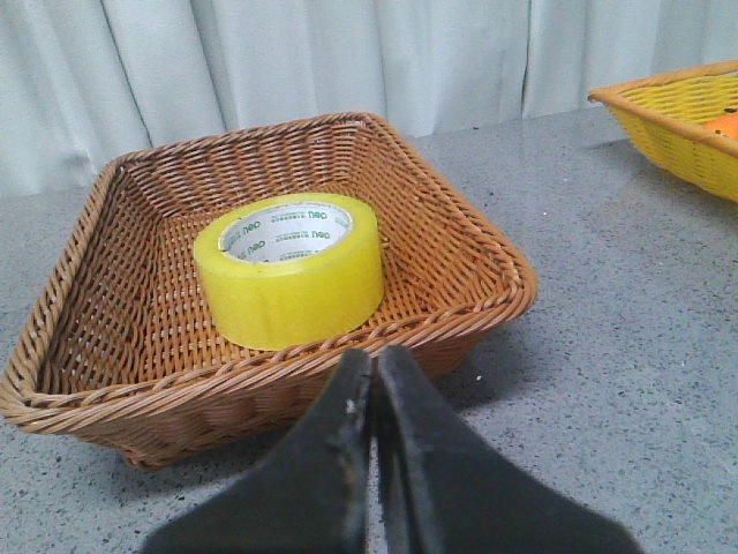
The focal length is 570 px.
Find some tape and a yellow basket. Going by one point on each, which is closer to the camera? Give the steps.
Tape: at (291, 262), depth ≈ 30.6 cm
Yellow basket: at (672, 144), depth ≈ 44.2 cm
Comparison: 30.6 < 44.2
Closer to the camera: tape
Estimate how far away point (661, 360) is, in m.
0.31
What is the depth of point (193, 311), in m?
0.38
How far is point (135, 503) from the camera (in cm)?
26.2
